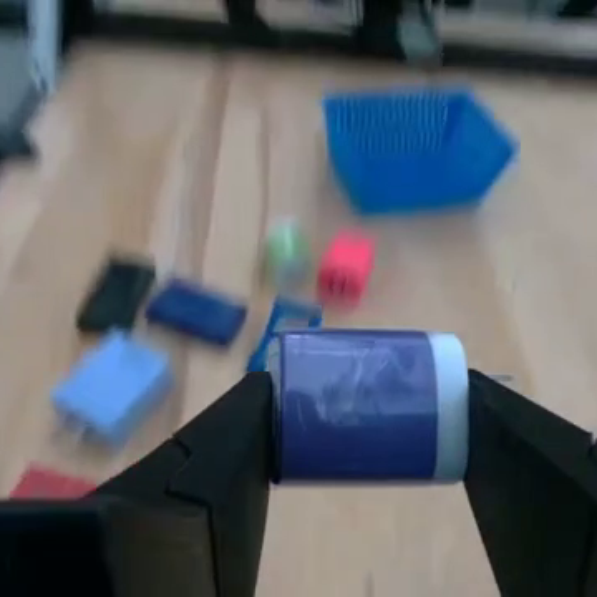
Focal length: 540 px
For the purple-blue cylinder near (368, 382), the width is 3.3 cm.
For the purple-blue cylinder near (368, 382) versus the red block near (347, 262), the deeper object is the red block.
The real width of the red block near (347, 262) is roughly 3.6 cm.
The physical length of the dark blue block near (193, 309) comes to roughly 6.1 cm.
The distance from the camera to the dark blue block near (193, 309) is 36.4 cm.
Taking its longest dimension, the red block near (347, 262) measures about 5.3 cm.
